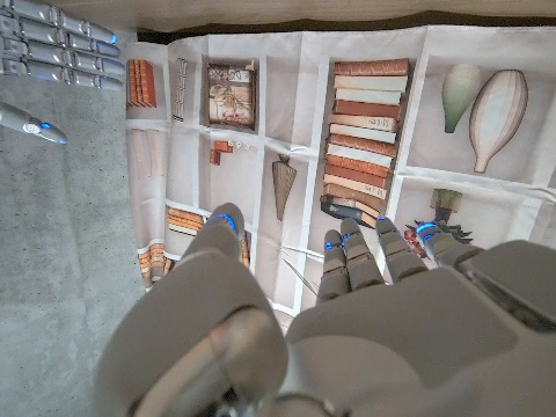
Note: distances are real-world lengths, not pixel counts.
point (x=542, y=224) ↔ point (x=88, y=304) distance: 128.1 cm
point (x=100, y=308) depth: 102.5 cm
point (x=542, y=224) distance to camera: 33.3 cm
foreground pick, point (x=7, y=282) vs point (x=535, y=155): Point (x=535, y=155)
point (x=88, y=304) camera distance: 98.8 cm
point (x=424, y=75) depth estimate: 36.1 cm
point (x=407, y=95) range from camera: 38.4 cm
